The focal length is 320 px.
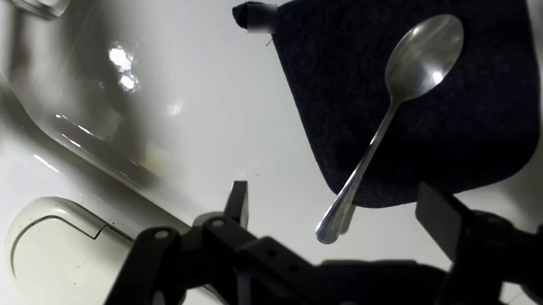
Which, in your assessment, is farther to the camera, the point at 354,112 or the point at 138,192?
the point at 138,192

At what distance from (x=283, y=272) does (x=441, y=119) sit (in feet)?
0.598

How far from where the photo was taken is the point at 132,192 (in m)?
0.271

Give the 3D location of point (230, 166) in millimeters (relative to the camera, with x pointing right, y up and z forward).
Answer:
(-33, -11, 253)

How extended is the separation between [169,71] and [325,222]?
0.167m

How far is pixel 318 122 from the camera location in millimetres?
229

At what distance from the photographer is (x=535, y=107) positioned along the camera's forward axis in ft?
0.685

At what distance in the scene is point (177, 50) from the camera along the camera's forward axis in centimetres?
22.9

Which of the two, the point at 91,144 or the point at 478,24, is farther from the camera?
the point at 91,144

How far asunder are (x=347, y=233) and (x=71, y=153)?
239 millimetres

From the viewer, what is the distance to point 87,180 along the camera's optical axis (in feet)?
0.884

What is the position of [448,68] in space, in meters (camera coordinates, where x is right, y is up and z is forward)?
(0.115, 0.055, 0.204)

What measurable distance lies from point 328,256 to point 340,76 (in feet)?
0.496

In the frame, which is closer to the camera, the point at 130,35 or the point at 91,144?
the point at 130,35

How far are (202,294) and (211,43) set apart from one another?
216 millimetres

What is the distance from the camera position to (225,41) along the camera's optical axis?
22.3 centimetres

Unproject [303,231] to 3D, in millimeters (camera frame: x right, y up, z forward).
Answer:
(27, -67, 265)

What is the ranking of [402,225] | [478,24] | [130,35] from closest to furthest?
[478,24] → [130,35] → [402,225]

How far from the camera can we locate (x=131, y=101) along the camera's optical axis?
0.245m

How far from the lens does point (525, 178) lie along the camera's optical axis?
231 mm

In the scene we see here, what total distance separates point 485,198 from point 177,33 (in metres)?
0.259

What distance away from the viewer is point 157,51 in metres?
0.231

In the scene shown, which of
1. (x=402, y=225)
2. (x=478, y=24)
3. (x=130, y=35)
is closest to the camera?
(x=478, y=24)
